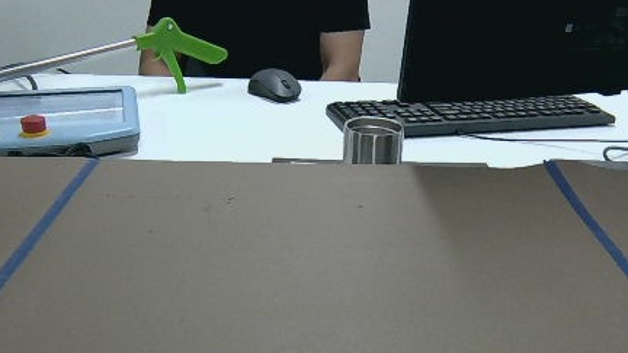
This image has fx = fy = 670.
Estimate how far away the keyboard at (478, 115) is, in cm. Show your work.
Real span ≈ 45.1 cm
Opposite edges: (332, 120), (608, 112)
Span in pixels = √((608 - 332)² + (120 - 112)²) = 276 px
Distance = focal length × real span / span in pixels = 670 × 45.1 / 276 = 109.5 cm
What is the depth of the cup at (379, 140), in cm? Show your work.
Real span ≈ 5.4 cm
Opposite edges: (343, 140), (401, 140)
Span in pixels = 401 - 343 = 58 px
Distance = focal length × real span / span in pixels = 670 × 5.4 / 58 = 62.4 cm
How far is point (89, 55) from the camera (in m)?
1.032
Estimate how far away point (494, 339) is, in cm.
37.3
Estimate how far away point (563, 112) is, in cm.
107.2
